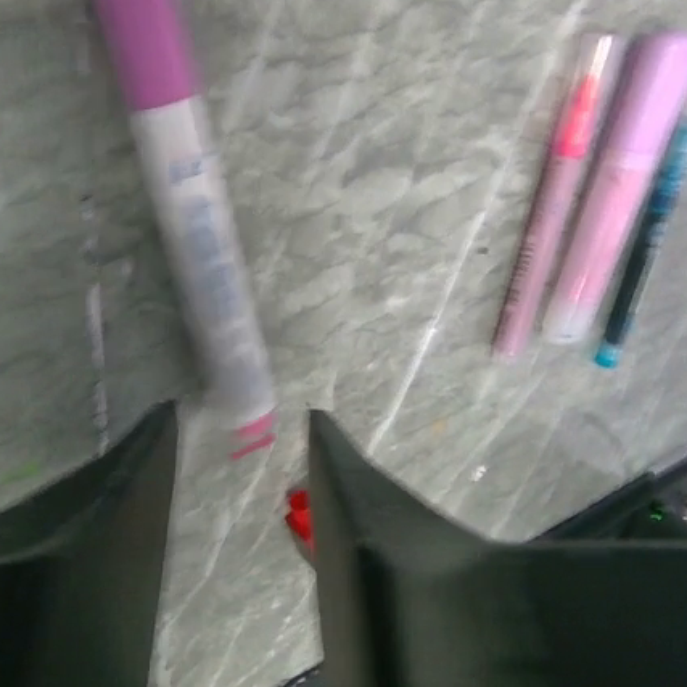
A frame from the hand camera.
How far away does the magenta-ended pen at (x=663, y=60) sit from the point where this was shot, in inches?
8.4 in
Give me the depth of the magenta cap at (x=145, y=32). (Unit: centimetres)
12.0 cm
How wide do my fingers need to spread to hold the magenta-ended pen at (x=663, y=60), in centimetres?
2.1 cm
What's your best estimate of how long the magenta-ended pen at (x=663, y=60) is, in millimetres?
117 mm
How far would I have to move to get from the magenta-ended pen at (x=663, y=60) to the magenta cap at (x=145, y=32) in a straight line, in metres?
0.188 m
